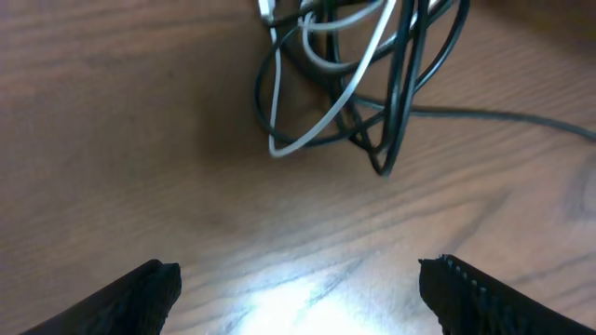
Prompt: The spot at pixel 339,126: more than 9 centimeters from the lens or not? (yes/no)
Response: yes

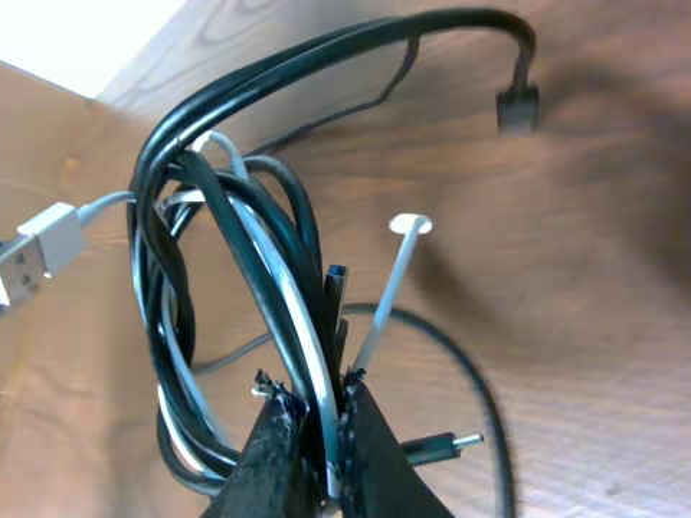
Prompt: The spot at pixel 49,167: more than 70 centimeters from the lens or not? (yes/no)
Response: yes

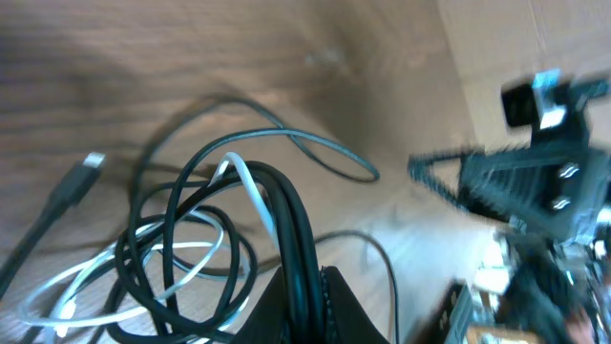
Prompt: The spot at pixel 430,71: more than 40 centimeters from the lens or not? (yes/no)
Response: yes

